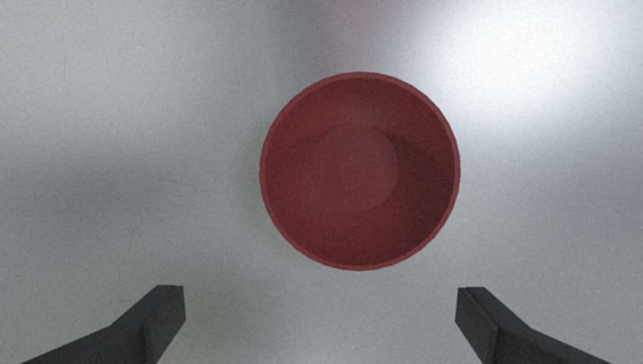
Tell me how far into the scene the spot at [27, 277] sits, measured from the camera. Answer in cm.

22.5 cm.

Measure the bowl seen at [359, 171] to the spot at [495, 7], straight line. Answer in cm.

12.7 cm.

Let me check the distance from the spot at [27, 277] to the spot at [290, 165]. Answer in cm.

21.1 cm.

